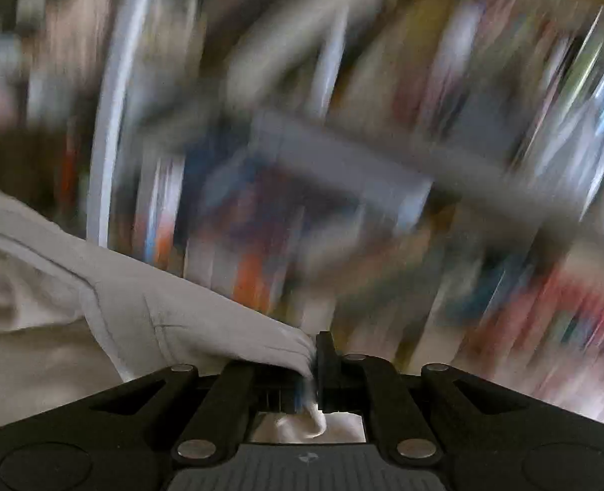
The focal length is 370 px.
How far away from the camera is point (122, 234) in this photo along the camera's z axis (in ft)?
1.91

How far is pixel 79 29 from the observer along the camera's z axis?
485 millimetres

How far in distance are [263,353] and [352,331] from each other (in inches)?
17.19

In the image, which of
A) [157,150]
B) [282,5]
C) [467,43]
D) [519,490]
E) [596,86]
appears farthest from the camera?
[157,150]

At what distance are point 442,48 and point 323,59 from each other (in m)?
0.15

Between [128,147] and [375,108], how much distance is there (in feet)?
1.25

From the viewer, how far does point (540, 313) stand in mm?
412

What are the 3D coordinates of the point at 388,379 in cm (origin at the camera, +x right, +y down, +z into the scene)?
(2.0, 3.0, 8.0)

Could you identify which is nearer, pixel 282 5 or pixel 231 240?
pixel 282 5

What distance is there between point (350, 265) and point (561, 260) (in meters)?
0.29

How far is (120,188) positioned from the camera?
57.1cm

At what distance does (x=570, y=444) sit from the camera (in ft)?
0.15

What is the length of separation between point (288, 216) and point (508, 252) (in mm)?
320

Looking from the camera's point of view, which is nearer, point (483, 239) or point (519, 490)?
point (519, 490)

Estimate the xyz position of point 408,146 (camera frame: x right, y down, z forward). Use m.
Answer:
(0.114, -0.106, 0.380)

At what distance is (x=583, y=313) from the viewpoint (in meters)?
0.39

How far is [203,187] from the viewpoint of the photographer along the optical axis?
0.56 m

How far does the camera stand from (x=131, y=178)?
0.57 metres

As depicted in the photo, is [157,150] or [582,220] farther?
[157,150]

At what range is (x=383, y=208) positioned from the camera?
41.7cm

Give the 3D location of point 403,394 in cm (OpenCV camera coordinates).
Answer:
(2.1, 3.1, 7.2)

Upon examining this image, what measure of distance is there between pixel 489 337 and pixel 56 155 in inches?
29.65

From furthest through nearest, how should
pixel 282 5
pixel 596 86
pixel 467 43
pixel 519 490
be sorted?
1. pixel 282 5
2. pixel 467 43
3. pixel 596 86
4. pixel 519 490
